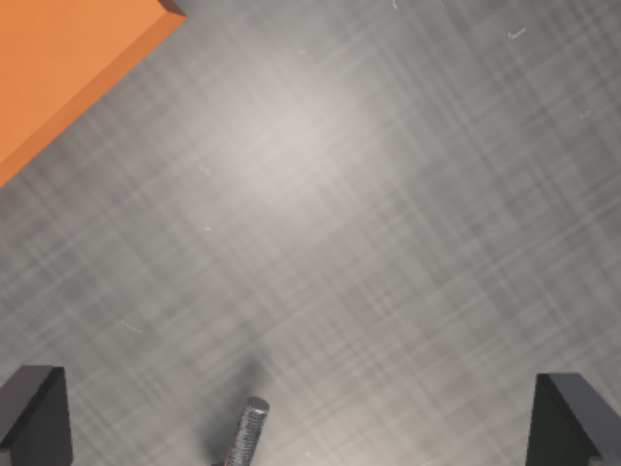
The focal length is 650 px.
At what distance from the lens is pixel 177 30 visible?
0.752ft

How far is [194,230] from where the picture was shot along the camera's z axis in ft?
0.819

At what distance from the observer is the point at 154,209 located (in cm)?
24.7

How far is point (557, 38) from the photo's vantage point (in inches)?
9.16

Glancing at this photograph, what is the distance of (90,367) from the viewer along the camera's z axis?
0.264 meters

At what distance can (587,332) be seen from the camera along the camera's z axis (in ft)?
0.867

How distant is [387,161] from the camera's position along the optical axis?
244 millimetres

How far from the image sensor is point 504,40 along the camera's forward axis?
23.3cm

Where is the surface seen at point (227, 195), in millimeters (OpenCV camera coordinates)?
(-32, -14, 246)

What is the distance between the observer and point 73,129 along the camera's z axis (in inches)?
9.37
